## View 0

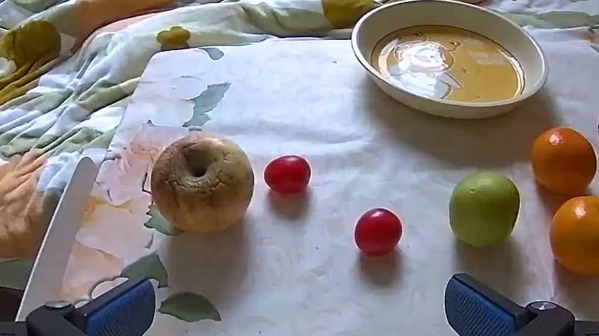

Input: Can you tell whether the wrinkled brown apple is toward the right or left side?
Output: left
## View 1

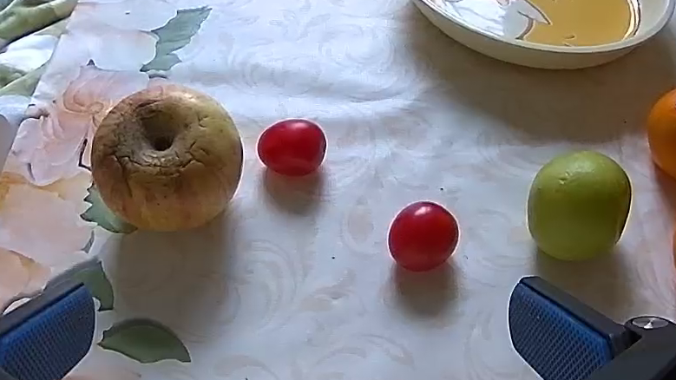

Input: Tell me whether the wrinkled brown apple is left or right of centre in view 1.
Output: left
